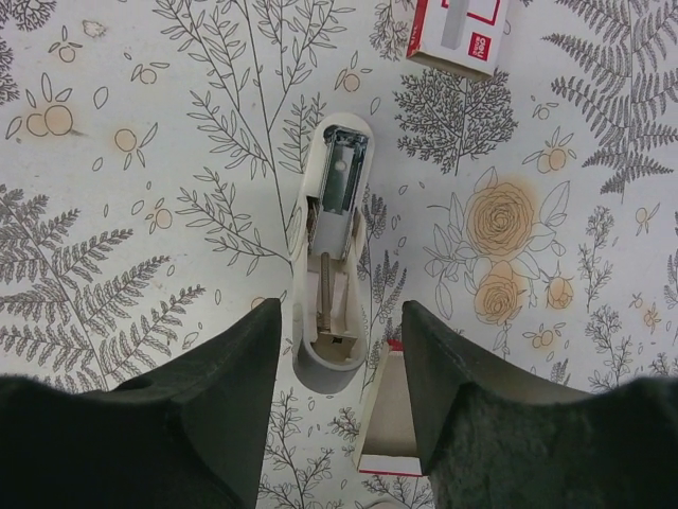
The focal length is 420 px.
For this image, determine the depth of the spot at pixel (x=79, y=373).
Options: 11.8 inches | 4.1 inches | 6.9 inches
6.9 inches

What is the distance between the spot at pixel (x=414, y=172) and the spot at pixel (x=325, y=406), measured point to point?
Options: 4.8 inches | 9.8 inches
4.8 inches

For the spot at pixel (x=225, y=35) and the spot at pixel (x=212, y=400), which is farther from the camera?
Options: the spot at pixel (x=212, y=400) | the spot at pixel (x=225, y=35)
the spot at pixel (x=225, y=35)

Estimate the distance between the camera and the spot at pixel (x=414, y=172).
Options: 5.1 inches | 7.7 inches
7.7 inches

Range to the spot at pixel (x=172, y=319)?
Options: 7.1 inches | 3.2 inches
7.1 inches

